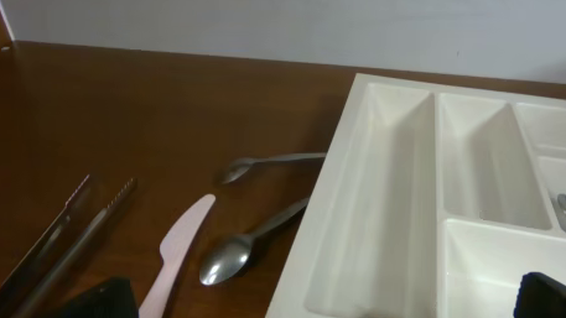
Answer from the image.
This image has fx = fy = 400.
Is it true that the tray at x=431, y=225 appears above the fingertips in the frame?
yes
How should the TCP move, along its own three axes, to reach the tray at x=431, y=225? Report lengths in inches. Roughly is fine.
right by 3, down by 4, forward by 7
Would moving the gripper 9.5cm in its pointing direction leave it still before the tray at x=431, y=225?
yes
